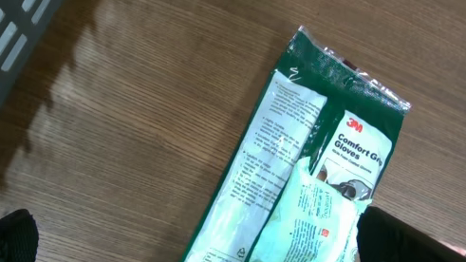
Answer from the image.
(1) Distance, please: fingertips to the green packet at (x=326, y=117).
Solution: 8.1 inches
